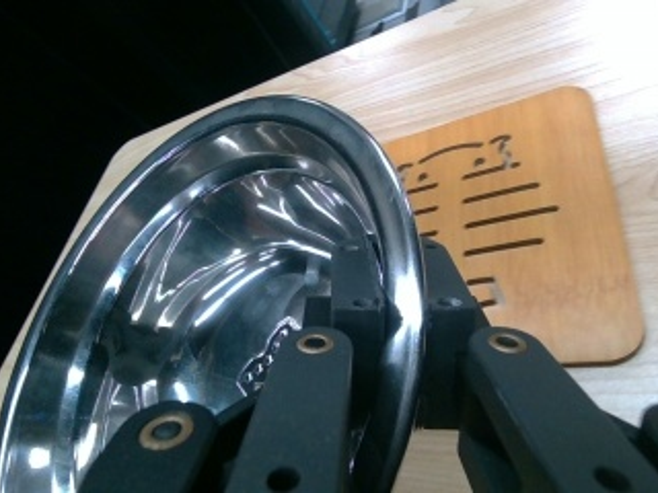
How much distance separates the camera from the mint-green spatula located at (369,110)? Not in frame.
In the actual world, the spot at (607,192) is how far from the spot at (270,231)? Approx. 14.1 centimetres.
